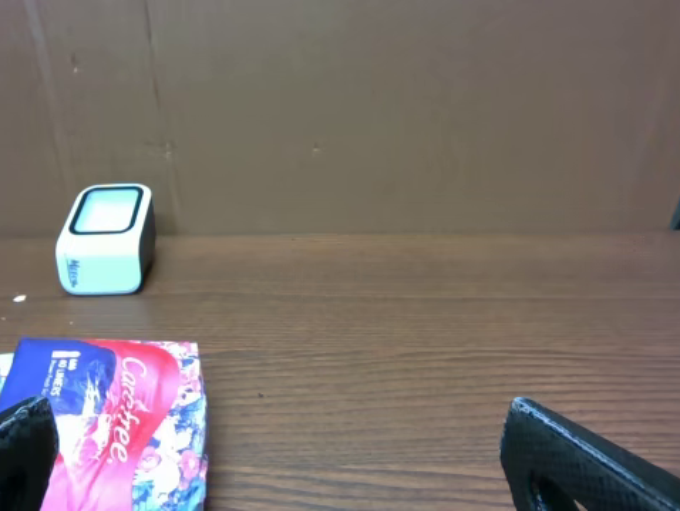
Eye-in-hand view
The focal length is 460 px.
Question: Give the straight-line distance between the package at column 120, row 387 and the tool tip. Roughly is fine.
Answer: ~21 cm

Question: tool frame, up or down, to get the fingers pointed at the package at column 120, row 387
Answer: down

